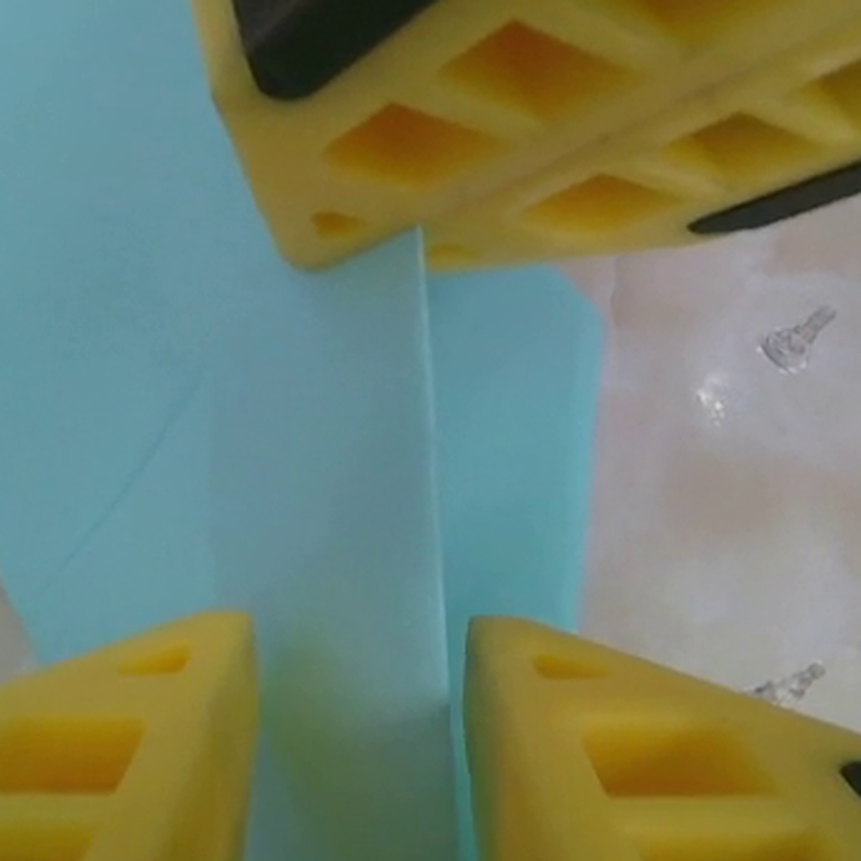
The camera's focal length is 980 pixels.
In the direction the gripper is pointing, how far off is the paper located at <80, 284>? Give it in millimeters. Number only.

73

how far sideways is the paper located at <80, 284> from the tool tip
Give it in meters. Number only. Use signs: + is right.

-0.045

